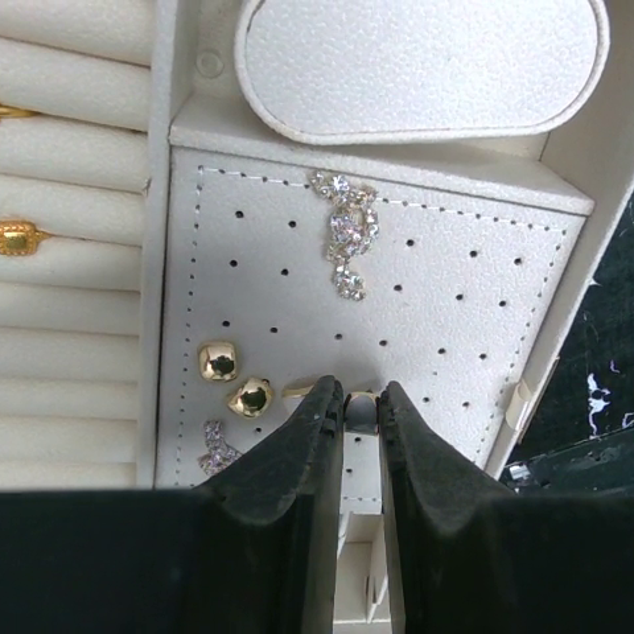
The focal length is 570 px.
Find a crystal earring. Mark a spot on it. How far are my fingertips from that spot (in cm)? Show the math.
Where the fingertips would meet: at (359, 390), depth: about 14.9 cm
Crystal earring: at (348, 235), depth: about 12.8 cm
Ahead = object depth - fingertip depth = 12.8 - 14.9 = -2.1 cm
Right of the fingertips: about -0.2 cm
Down from the fingertips: about -3.7 cm
Distance = sqrt(ahead^2 + right^2 + down^2) = sqrt((-2.1)^2 + (-0.2)^2 + (-3.7)^2) = 4.3 cm
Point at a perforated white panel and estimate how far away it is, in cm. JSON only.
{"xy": [453, 291], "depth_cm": 14.3}
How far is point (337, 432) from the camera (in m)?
0.109
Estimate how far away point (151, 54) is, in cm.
11.4
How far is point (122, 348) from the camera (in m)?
0.147
